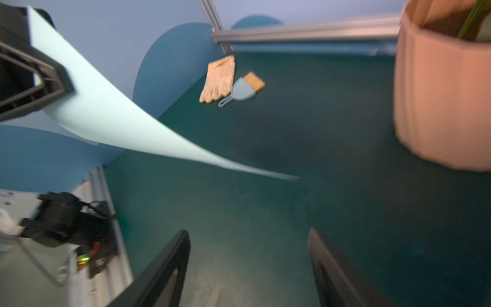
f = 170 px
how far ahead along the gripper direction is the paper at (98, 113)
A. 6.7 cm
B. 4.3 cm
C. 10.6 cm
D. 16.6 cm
A
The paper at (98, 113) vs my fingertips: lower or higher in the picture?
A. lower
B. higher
B
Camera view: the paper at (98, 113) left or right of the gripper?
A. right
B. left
B
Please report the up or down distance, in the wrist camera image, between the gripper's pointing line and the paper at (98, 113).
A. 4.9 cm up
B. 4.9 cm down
A
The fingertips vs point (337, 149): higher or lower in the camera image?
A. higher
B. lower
B
